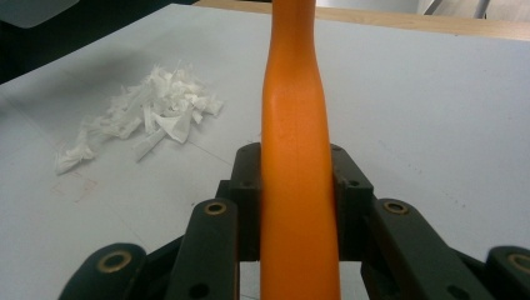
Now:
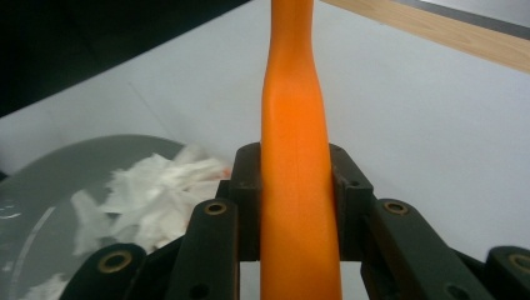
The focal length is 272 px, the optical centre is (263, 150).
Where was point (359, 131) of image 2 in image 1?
[196, 57]
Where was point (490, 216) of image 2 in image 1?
[249, 71]
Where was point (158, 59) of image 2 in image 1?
[79, 54]
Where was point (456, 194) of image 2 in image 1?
[237, 68]
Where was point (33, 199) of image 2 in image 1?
out of view
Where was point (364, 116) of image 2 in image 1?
[201, 51]
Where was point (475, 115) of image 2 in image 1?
[260, 38]
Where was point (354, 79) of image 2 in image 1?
[200, 37]
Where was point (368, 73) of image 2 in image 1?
[209, 33]
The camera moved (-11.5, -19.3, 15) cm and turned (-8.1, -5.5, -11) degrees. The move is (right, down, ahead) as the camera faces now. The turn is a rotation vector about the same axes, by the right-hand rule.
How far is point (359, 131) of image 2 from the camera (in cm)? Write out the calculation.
Match in image 1: (196, 57)
Lens distortion: small
Corrected for the turn = (196, 57) rotated by (8.1, 5.5, 11) degrees = (243, 4)
Disparity in y = 4 − 131 = -127 px
Pixels from centre = 4 − 150 = -146 px
Depth = (focal length × move down − pixels from centre × move ahead) ÷ disparity = (272 × (-19.3) − (-146) × 15) ÷ (-127) = (-5249.6 − (-2190)) ÷ (-127) = -3059.6 ÷ (-127) = 24.1 cm
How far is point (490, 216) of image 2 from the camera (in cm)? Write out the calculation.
Match in image 1: (249, 71)
Lens distortion: small
Corrected for the turn = (249, 71) rotated by (8.1, 5.5, 11) degrees = (295, 28)
Disparity in x = 295 − 490 = -195 px
Pixels from centre = 295 − 263 = 32 px
Depth = (focal length × move right − pixels from centre × move ahead) ÷ disparity = (272 × (-11.5) − 32 × 15) ÷ (-195) = (-3128 − 480) ÷ (-195) = -3608 ÷ (-195) = 18.5 cm
